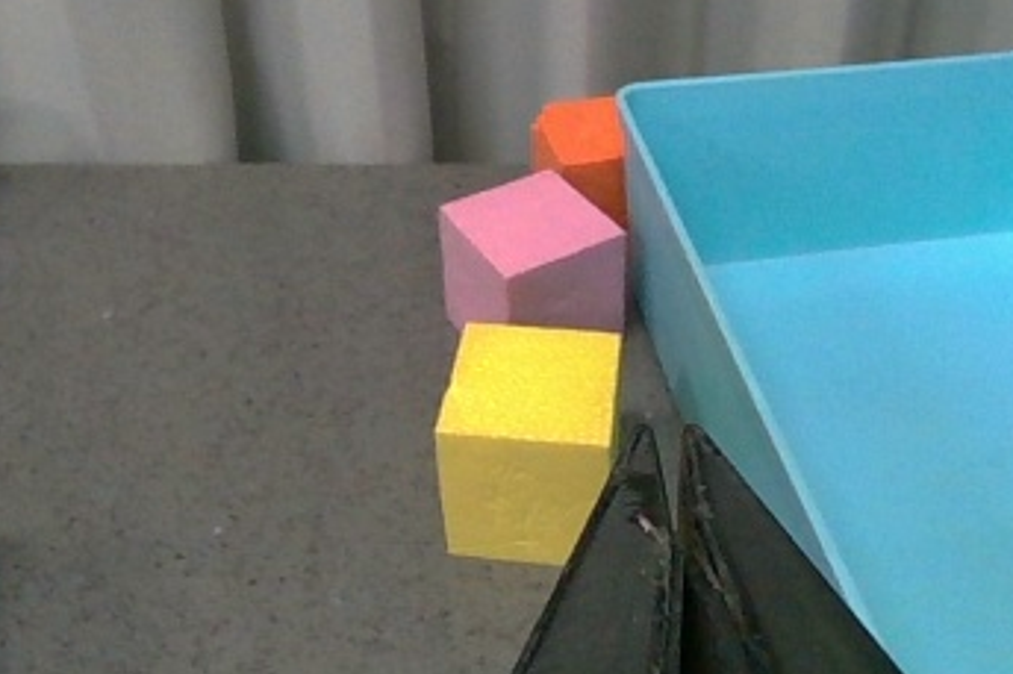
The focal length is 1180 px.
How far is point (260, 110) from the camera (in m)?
0.66
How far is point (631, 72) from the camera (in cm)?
66.7
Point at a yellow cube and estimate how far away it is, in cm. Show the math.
Pixel: (528, 413)
Edges: (516, 561), (534, 326)
Apparent size = √((534 - 516)² + (561 - 326)²) = 236 px
Actual size ≈ 8.2 cm
Distance from the camera = focal length · actual size / apparent size = 1180 · 8.2 / 236 = 41.0 cm
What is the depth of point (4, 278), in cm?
56.4
